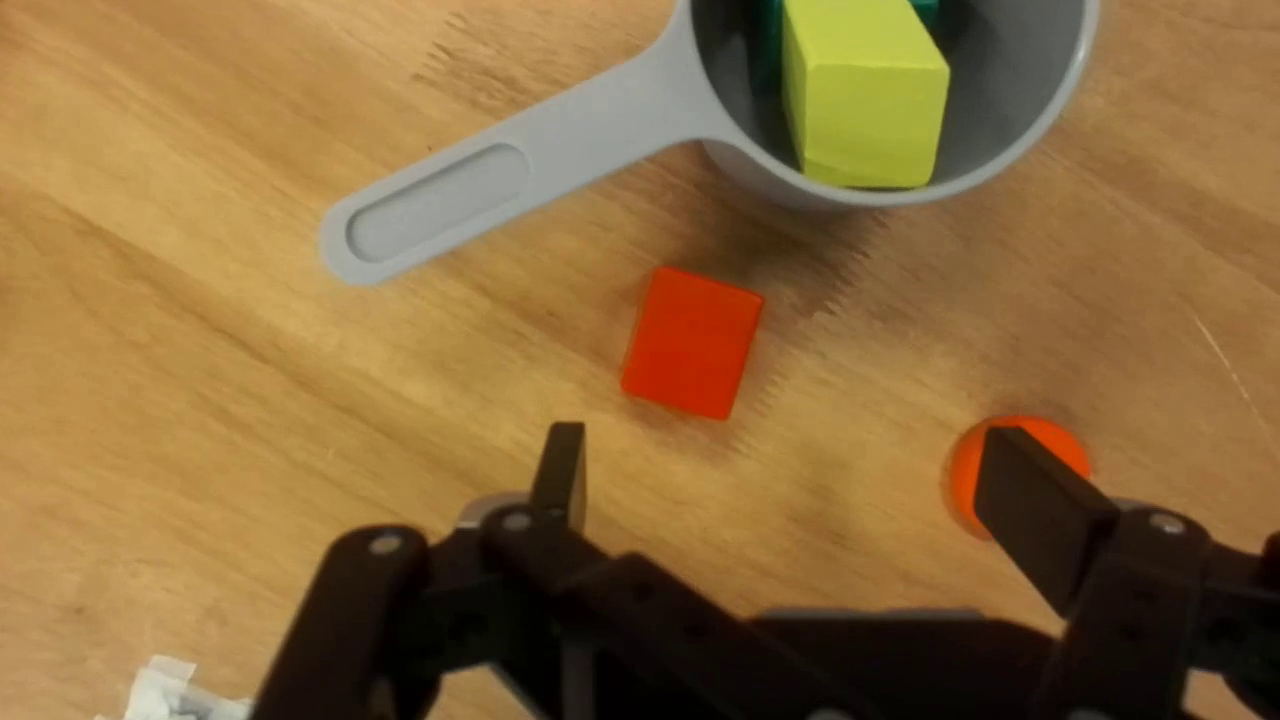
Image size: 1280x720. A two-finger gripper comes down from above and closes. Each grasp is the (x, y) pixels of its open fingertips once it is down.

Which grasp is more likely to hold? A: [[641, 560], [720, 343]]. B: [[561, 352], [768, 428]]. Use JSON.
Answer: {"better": "B", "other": "finger_hits_object"}

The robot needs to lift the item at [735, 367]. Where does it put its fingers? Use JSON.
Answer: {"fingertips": [[594, 314], [769, 362]]}

